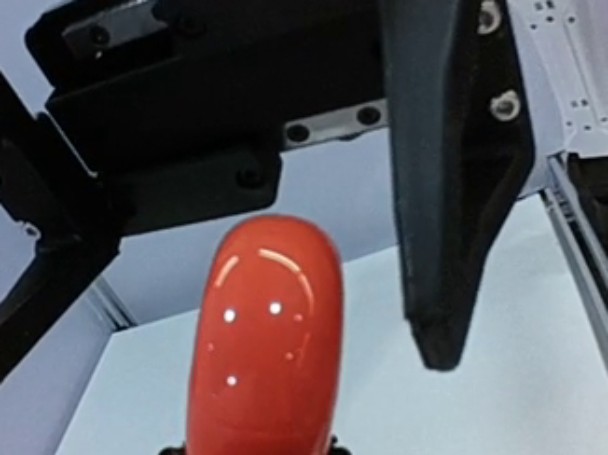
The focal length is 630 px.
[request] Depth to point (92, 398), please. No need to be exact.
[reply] 888 mm.
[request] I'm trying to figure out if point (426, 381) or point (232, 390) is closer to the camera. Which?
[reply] Point (232, 390).
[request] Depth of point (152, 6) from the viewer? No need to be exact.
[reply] 143 mm.
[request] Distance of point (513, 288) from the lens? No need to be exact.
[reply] 693 mm.
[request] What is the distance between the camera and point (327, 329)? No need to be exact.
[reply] 84 mm.
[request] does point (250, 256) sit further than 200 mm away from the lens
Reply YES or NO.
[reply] NO.
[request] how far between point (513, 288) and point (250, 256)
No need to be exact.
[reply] 656 mm.
